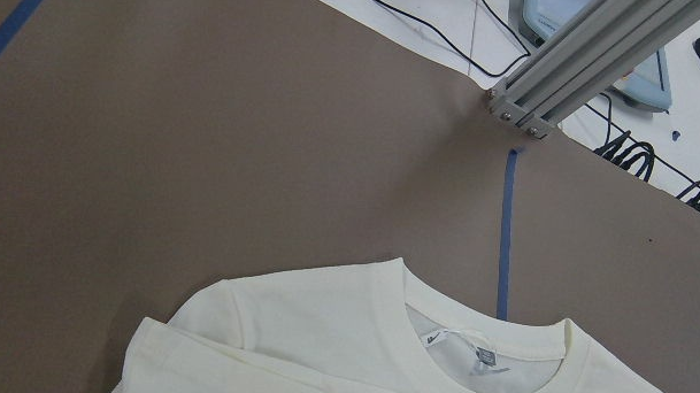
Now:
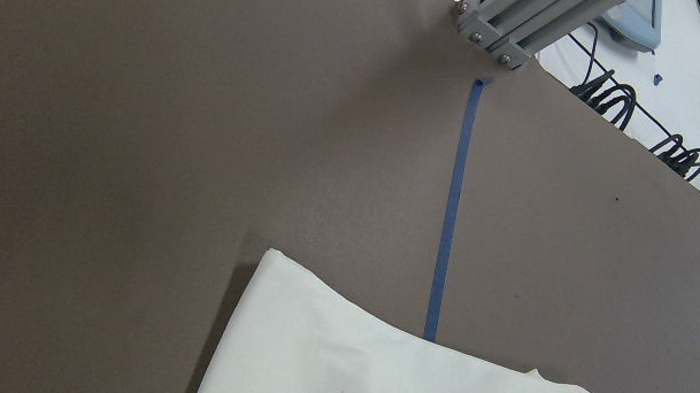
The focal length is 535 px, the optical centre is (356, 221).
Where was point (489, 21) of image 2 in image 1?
[515, 102]
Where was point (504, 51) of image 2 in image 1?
[531, 124]
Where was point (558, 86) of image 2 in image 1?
[582, 149]
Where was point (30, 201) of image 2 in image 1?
[188, 267]
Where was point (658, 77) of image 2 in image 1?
[675, 133]
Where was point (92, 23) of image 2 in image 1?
[219, 135]
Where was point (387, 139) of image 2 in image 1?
[444, 203]
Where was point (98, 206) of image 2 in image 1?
[235, 268]
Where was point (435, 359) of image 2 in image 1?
[507, 385]
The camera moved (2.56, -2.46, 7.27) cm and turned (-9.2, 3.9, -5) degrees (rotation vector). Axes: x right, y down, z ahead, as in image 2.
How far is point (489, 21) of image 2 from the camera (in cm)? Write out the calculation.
In image 1: (515, 102)
Lens distortion: small
With the camera's turn undone = (515, 102) rotated by (9.2, -3.9, 5) degrees = (496, 24)
Shift in x = 496 − 489 = 7 px, too small to triangulate
Depth by eye ≈ 41.3 cm
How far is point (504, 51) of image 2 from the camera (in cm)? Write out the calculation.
In image 1: (531, 124)
Lens distortion: small
With the camera's turn undone = (531, 124) rotated by (9.2, -3.9, 5) degrees = (509, 50)
Shift in x = 509 − 504 = 5 px, too small to triangulate
Depth by eye ≈ 43.0 cm
